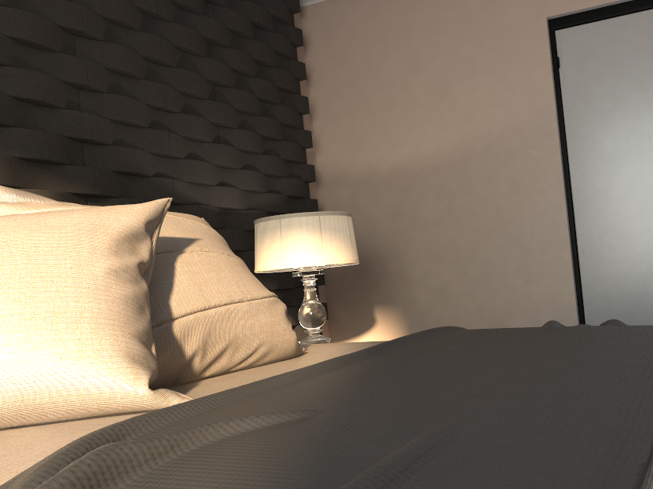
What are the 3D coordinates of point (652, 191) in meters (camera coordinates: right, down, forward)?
(1.64, -0.27, 3.30)

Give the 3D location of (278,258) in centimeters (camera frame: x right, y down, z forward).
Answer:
(-19, 6, 293)

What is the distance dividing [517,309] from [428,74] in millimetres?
1406

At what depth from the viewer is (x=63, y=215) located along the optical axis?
49.9 inches

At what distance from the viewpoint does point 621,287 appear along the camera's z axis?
338cm

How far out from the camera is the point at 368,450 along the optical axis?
67cm

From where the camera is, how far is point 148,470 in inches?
27.8

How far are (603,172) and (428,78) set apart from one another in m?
1.11

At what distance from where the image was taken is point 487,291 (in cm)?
368

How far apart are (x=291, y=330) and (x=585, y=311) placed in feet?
7.59

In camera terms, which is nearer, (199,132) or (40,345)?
(40,345)

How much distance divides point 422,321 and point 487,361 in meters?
2.74

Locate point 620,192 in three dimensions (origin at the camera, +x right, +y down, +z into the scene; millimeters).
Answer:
(1501, -268, 3383)

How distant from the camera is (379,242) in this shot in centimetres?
401

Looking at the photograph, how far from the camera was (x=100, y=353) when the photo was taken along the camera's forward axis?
3.58ft

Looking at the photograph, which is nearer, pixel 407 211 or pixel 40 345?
pixel 40 345

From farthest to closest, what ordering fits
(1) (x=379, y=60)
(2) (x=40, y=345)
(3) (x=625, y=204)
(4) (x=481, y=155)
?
(1) (x=379, y=60), (4) (x=481, y=155), (3) (x=625, y=204), (2) (x=40, y=345)

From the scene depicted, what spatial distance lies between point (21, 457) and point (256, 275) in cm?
259

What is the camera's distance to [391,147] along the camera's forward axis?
3979 mm

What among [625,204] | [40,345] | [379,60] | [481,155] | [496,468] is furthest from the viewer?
[379,60]

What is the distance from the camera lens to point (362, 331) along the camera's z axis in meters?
4.06

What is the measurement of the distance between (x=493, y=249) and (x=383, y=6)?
155cm

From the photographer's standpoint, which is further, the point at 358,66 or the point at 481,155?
the point at 358,66
